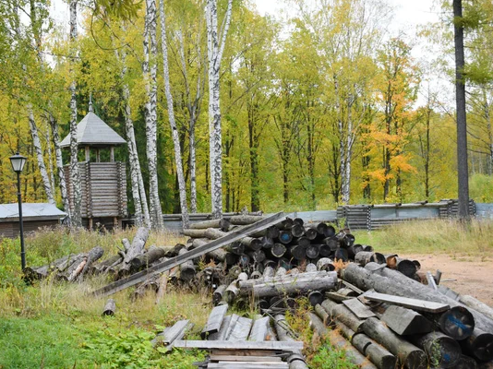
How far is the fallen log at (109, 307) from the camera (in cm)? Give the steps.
Endpoints: (112, 298), (107, 315)
True size ≈ 31.0 cm
Size in the image = √((112 - 107)² + (315 - 298)²) = 18 px
Focal length ≈ 490 px
Depth = focal length · true size / size in the image = 490 · 31.0 / 18 = 843.9 cm
